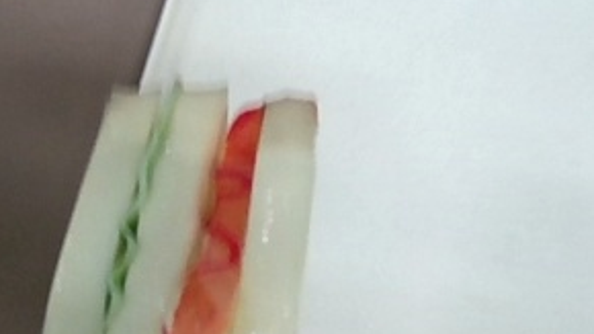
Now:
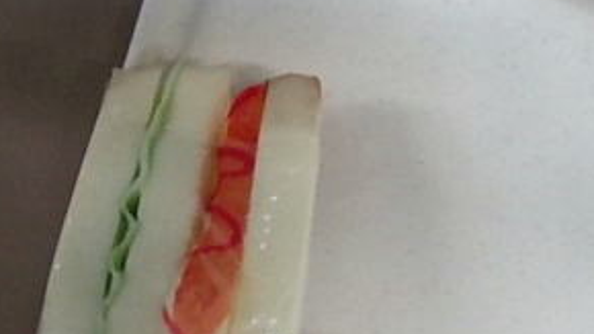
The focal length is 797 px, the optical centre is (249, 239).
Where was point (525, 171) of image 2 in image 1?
[408, 8]
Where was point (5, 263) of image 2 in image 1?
[110, 74]
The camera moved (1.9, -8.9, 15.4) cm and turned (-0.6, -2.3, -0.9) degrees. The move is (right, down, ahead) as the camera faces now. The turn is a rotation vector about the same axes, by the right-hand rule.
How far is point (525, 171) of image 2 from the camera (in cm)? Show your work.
In image 1: (408, 8)
Lens distortion: small
Corrected for the turn = (408, 8) rotated by (0.6, 2.3, 0.9) degrees = (446, 0)
Shift in y = 0 - 171 = -171 px
Pixels from centre = 0 - 239 = -239 px
Depth = (focal length * move down - pixels from centre * move ahead) / shift = (797 * (-8.9) - (-239) * 15.4) / (-171) = (-7093.3 - (-3680.6)) / (-171) = -3412.7 / (-171) = 20.0 cm
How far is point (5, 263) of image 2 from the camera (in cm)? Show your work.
In image 1: (110, 74)
Lens distortion: small
Corrected for the turn = (110, 74) rotated by (0.6, 2.3, 0.9) degrees = (145, 64)
Shift in y = 64 - 263 = -199 px
Pixels from centre = 64 - 239 = -175 px
Depth = (focal length * move down - pixels from centre * move ahead) / shift = (797 * (-8.9) - (-175) * 15.4) / (-199) = (-7093.3 - (-2695)) / (-199) = -4398.3 / (-199) = 22.1 cm
